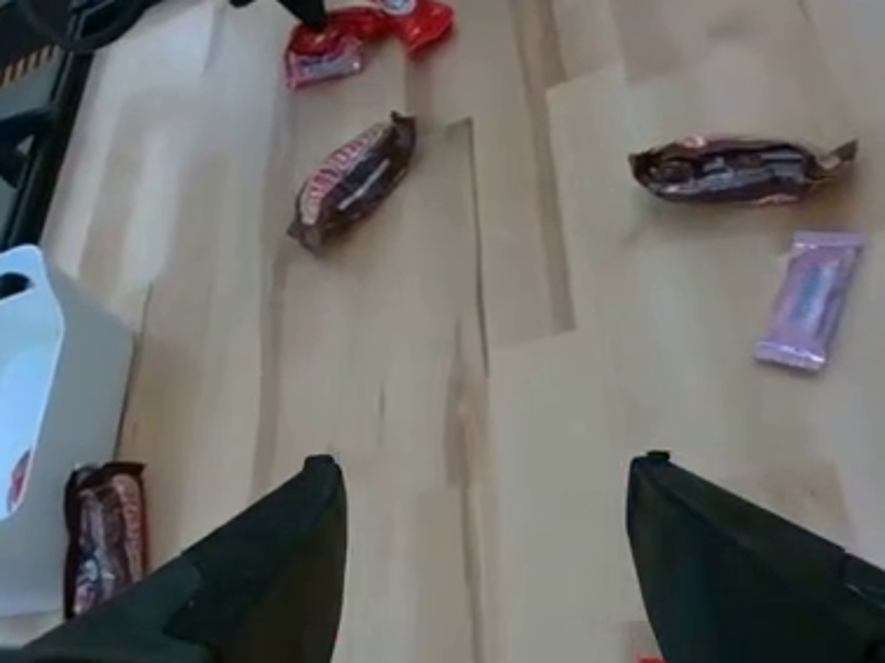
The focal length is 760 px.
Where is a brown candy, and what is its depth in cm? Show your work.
Location: (759, 172)
Edges: (633, 169), (848, 169)
Size in pixels = 848 − 633 = 215 px
Real size ≈ 8.9 cm
Depth = focal length × real size / size in pixels = 760 × 8.9 / 215 = 31.5 cm
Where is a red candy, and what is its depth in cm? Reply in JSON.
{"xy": [422, 19], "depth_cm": 47.4}
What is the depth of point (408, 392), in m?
0.368
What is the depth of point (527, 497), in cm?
31.8
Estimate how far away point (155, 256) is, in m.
0.507
